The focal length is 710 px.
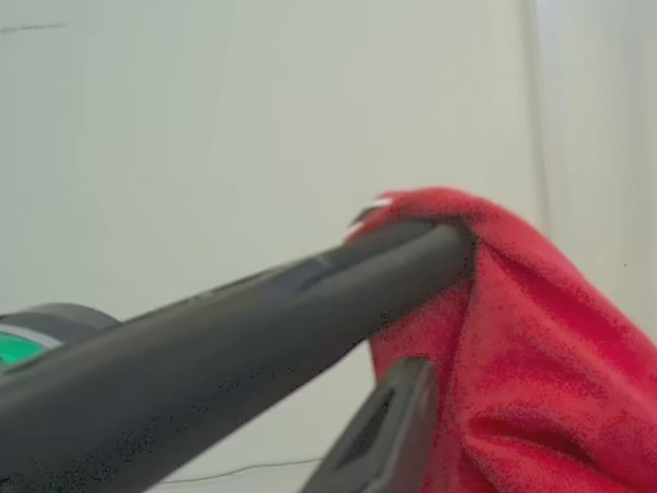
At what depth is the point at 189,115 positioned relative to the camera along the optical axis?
108.0 cm

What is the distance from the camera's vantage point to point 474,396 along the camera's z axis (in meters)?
0.117

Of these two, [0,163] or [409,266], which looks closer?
[409,266]

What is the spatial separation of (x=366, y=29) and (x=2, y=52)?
0.489 metres

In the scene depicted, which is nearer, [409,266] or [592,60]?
[409,266]

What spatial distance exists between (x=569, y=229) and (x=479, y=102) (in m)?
0.215

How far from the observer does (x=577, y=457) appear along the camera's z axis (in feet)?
0.347

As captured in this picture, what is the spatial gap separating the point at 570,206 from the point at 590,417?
907mm

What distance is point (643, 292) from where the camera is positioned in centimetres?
95.3

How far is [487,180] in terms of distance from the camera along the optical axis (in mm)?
991

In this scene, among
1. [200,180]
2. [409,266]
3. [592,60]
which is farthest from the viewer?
[200,180]

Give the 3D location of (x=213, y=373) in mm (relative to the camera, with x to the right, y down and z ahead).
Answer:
(-16, 19, 110)

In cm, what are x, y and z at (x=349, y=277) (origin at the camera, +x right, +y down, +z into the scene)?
(0.3, 0.5, 11.9)

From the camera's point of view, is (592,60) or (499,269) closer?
(499,269)

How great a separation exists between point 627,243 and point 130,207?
707 millimetres

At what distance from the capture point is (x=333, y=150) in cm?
104.3

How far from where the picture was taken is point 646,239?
93.7 cm

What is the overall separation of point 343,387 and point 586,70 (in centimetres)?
57.7

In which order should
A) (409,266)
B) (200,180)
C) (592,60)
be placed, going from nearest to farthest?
1. (409,266)
2. (592,60)
3. (200,180)

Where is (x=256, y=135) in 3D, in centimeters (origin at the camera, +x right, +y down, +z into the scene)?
(-9.2, -15.1, 106.4)

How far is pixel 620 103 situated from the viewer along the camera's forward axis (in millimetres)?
908

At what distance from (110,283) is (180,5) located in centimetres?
40.5

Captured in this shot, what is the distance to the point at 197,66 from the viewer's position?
3.493 feet
